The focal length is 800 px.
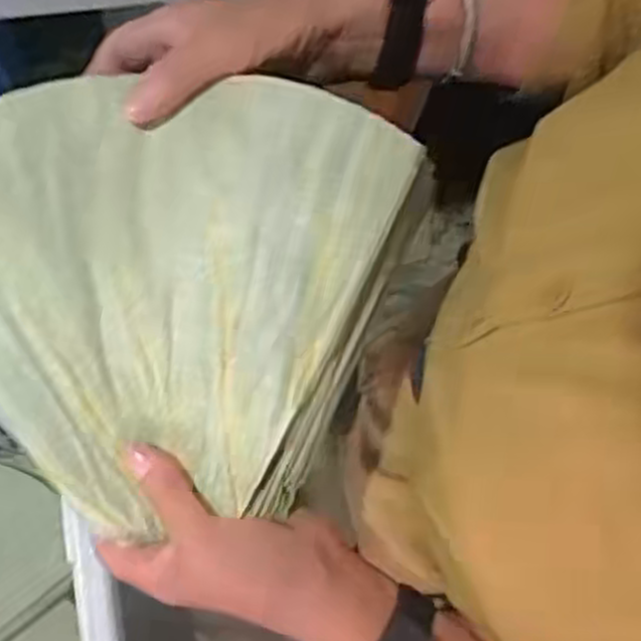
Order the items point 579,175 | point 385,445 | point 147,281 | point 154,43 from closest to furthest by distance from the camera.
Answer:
1. point 579,175
2. point 147,281
3. point 154,43
4. point 385,445

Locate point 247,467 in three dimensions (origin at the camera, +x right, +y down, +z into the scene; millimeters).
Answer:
(-35, 70, 376)

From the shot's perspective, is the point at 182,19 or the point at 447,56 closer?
the point at 182,19

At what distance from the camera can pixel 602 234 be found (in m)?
0.303

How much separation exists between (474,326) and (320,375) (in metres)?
0.074

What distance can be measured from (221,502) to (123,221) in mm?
144

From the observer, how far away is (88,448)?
37.6 cm

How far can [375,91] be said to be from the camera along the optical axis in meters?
0.459

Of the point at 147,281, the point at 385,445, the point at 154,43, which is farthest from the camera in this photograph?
the point at 385,445

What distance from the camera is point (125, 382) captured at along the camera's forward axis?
380 mm

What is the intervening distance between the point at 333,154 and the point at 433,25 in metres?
0.108

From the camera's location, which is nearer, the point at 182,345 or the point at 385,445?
the point at 182,345

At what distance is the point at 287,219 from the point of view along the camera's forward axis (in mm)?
381

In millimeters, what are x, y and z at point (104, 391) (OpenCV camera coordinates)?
(-106, 35, 379)

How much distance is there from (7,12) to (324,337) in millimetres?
418

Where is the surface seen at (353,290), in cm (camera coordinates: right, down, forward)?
(1.5, -1.4, 38.4)

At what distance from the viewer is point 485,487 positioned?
0.327 metres

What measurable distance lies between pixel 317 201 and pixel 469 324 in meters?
0.092

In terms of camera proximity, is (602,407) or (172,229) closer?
(602,407)

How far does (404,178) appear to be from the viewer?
0.381 m

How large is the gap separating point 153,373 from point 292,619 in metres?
0.131

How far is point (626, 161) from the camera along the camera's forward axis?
307 millimetres

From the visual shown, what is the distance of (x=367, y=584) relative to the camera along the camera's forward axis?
0.366m
